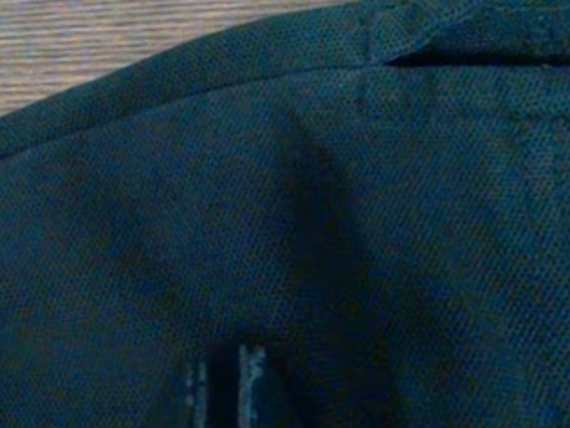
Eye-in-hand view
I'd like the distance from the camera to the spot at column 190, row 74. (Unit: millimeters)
110
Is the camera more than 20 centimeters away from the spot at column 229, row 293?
no
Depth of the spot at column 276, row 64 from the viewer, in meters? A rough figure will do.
0.11
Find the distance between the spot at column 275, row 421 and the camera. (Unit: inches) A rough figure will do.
3
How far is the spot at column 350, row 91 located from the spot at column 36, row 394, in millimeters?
79
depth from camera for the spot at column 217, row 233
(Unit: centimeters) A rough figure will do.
10
